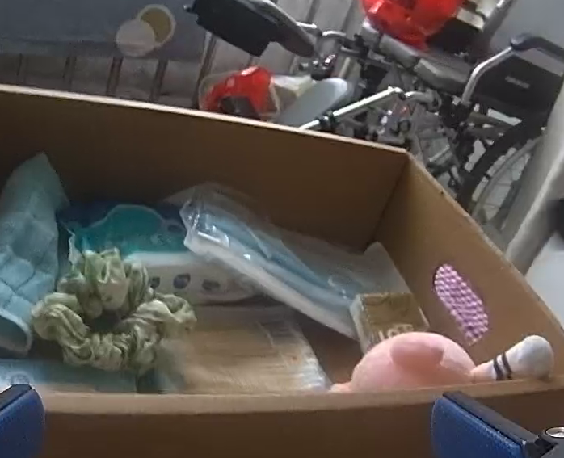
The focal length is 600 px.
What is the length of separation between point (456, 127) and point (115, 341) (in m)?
1.114

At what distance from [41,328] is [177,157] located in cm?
18.4

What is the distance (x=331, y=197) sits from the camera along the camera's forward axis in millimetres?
507

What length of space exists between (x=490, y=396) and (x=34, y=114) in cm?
33.1

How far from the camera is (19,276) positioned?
0.323 meters

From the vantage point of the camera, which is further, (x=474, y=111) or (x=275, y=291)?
(x=474, y=111)

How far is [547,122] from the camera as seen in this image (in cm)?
133.3

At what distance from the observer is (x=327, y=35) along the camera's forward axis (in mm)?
1510

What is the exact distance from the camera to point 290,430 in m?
0.225

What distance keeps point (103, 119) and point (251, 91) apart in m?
1.158

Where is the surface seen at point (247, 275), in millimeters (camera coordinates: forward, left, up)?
(389, 22, -30)

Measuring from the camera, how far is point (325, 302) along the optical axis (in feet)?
1.398

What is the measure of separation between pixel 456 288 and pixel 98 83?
152.5 centimetres

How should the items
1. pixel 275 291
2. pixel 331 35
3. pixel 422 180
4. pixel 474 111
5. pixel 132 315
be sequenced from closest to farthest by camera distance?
1. pixel 132 315
2. pixel 275 291
3. pixel 422 180
4. pixel 474 111
5. pixel 331 35

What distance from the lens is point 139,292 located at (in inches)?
13.25

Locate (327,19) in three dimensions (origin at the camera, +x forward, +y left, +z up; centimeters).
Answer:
(189.0, -15.3, 67.7)

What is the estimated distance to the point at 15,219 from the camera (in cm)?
34.4

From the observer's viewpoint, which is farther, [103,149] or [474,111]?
[474,111]

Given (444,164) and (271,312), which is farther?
(444,164)

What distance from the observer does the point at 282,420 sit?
21.9cm

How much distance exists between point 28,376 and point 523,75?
1.266 m

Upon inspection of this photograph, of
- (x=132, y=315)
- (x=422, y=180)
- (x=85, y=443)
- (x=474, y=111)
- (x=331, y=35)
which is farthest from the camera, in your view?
(x=331, y=35)

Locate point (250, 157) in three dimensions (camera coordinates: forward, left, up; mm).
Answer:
(462, 24, 54)
